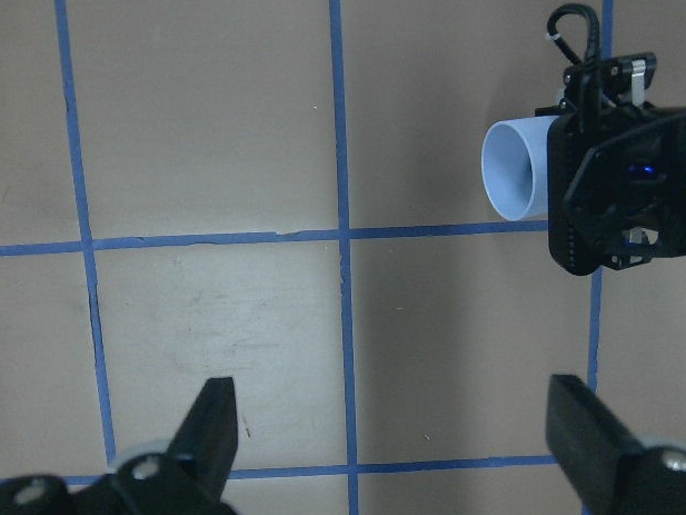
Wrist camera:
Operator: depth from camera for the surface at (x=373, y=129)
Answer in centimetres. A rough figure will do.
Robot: About 48 cm
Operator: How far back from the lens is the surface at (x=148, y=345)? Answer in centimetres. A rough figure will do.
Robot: About 50 cm
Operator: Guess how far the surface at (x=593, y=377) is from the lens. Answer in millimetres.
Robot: About 501 mm
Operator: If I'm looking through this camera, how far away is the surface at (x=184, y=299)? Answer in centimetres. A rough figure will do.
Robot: About 49 cm
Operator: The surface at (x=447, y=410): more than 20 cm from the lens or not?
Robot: Yes
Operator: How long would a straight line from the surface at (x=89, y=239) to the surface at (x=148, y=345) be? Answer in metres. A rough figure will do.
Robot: About 0.11 m
